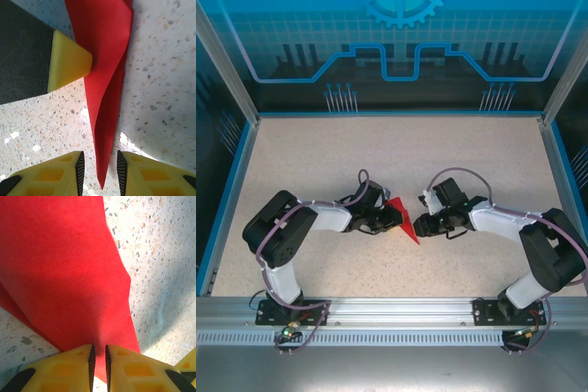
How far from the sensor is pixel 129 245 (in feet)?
0.326

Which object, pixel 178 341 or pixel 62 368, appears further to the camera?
pixel 178 341

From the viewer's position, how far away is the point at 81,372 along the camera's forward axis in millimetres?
61

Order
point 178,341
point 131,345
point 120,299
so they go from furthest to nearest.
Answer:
point 178,341 → point 131,345 → point 120,299

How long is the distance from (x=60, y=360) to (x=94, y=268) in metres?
0.045

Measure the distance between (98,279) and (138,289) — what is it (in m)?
0.048

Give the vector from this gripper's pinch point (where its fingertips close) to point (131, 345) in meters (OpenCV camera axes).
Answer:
(0.025, 0.006, 0.031)

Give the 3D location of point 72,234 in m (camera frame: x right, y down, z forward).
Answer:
(-0.010, -0.025, 0.066)

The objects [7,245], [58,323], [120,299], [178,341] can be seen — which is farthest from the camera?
[178,341]

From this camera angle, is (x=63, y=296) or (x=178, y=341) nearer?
(x=63, y=296)

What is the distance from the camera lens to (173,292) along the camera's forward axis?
6.88 inches

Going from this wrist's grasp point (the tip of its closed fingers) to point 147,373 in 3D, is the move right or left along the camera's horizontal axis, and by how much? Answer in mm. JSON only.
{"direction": "right", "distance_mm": 20}

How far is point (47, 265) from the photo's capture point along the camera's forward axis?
2.45 inches

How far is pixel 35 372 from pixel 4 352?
1.4cm

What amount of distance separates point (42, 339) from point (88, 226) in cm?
5.5

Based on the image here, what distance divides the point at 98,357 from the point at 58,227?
0.077 metres

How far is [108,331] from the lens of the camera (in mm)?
98

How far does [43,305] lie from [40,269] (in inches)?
0.58

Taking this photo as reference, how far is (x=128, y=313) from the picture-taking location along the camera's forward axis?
110mm

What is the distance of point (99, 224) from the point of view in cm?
7.5

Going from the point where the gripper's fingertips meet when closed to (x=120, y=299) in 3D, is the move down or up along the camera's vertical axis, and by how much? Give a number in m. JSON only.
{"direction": "up", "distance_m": 0.031}

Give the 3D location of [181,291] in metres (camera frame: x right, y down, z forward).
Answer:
(0.102, -0.003, 0.193)

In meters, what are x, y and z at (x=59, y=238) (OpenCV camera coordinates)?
(-0.015, -0.022, 0.063)

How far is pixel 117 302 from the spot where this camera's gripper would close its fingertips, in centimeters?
3.1

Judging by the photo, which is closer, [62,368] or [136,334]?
[62,368]

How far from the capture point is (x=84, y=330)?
84 mm

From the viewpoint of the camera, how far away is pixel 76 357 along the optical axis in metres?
0.072
